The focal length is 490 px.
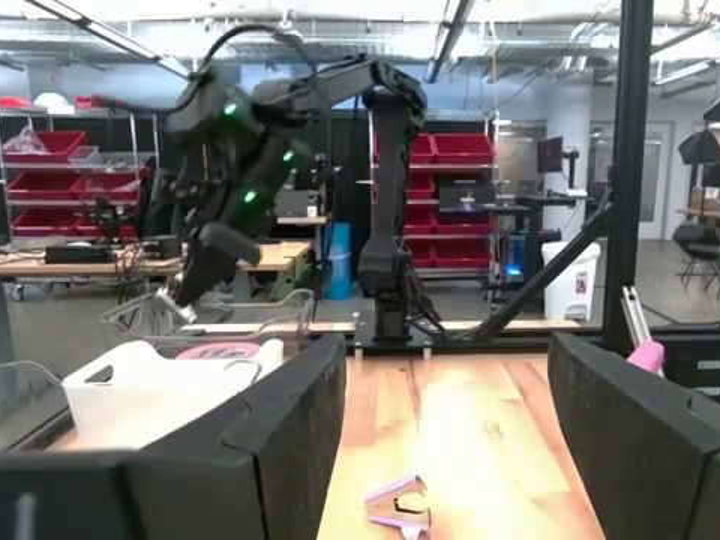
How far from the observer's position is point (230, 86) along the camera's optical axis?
0.471m

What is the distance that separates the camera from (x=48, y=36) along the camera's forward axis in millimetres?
4979

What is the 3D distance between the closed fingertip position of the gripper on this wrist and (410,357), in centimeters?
67.7

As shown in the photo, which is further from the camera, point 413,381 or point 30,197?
point 30,197

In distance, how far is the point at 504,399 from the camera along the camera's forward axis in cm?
61.3

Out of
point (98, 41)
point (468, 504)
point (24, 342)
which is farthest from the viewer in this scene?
point (98, 41)

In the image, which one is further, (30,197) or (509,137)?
(509,137)

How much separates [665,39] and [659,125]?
79.7cm

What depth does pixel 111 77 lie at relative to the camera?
208.18 inches

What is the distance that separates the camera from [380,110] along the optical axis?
0.728 metres

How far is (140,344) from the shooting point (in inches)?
24.56

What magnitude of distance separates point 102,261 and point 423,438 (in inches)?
84.81

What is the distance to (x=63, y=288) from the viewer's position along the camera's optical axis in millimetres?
4447

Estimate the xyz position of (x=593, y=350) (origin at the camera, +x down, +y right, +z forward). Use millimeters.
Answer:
(16, 46, 90)

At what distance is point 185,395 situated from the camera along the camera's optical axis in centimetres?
47.8

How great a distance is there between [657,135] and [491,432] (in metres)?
5.062

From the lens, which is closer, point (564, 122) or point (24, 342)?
point (24, 342)

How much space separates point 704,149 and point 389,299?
465.3 centimetres

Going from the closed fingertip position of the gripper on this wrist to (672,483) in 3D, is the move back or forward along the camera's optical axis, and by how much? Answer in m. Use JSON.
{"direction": "back", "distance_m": 0.047}

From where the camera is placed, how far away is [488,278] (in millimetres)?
4225

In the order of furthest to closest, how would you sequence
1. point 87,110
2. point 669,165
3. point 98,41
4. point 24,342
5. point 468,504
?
point 98,41
point 669,165
point 87,110
point 24,342
point 468,504

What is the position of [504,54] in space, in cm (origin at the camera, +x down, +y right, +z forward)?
(-219.1, 147.5, 482.0)

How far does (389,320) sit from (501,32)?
15.917 feet

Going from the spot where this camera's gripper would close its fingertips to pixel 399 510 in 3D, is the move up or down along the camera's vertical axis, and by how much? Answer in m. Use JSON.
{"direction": "down", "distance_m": 0.181}

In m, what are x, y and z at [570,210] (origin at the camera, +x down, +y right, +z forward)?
(-0.530, 1.883, 4.174)

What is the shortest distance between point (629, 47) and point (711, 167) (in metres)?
4.365

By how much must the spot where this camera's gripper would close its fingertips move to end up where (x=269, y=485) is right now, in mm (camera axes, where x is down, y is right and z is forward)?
(7, -32, -45)
